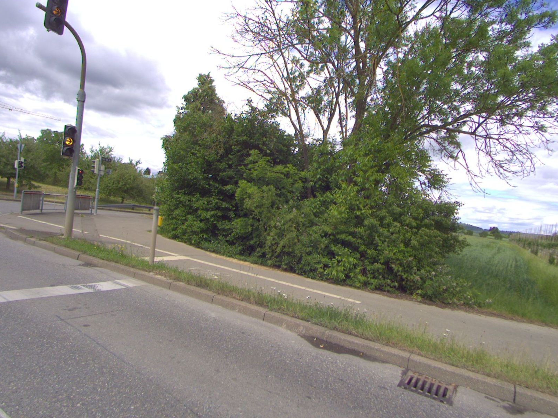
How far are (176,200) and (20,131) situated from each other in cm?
3741

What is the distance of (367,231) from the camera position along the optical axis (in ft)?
33.7

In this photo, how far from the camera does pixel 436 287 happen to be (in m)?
9.70

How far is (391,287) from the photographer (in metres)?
10.4

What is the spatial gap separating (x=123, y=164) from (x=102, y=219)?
30795 mm

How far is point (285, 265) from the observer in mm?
10763

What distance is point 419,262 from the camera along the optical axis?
33.7 feet

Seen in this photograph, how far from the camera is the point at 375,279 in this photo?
10089 millimetres

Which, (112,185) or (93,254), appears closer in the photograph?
(93,254)

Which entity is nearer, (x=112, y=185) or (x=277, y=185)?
(x=277, y=185)

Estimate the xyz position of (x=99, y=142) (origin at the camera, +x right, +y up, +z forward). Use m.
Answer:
(-26.02, 9.24, 50.37)

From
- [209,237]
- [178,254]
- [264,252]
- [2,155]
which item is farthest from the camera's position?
[2,155]

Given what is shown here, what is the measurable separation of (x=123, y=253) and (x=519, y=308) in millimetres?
10666

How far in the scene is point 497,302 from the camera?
9.55 meters

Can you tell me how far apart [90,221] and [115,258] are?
37.4 ft

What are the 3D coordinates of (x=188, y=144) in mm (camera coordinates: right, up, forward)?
(-3831, 2619, 14650)

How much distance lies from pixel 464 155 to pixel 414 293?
419cm

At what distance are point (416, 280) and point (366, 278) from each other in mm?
1393

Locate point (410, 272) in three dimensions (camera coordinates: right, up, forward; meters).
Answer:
(3.81, -1.79, 9.89)

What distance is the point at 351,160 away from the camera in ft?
38.2

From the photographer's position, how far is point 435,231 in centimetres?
944

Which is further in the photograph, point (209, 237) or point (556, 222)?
point (556, 222)

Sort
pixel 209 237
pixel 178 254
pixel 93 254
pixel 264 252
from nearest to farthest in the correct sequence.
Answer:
pixel 93 254
pixel 178 254
pixel 264 252
pixel 209 237
